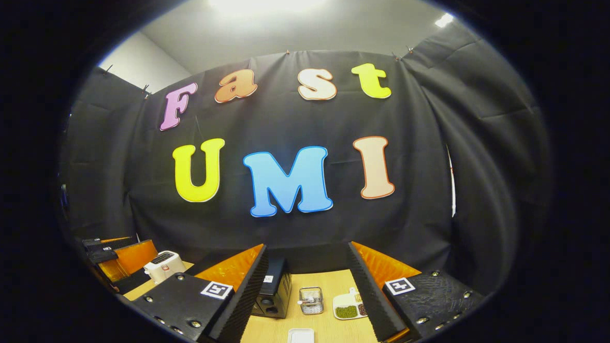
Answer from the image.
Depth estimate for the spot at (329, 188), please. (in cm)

Maybe 64.5 cm.

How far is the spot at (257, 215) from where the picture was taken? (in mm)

Its depth is about 643 mm.

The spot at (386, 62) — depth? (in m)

Roughly 0.674 m from the viewpoint.

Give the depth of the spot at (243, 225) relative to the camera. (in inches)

Its depth is about 25.2 in.

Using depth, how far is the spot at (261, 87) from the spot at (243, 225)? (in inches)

roughly 28.6 in

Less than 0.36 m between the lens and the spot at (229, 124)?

Nope.

